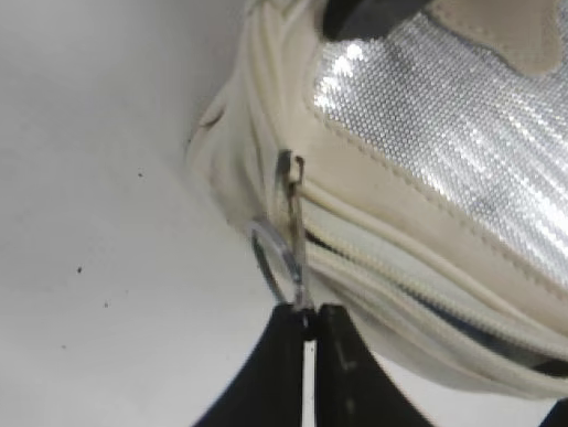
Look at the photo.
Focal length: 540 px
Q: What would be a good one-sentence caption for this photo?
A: A black gripper reaches the metal zipper pull on a cream and silver bag.
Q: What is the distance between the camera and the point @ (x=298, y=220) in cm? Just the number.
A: 11.3
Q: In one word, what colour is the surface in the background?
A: White
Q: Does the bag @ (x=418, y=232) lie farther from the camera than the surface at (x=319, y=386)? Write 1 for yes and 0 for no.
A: 1
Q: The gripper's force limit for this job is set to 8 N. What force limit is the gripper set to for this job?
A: The gripper's force limit is set to 8 N.
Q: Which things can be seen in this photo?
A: cream and silver bag, zipper, metal pull ring, black gripper
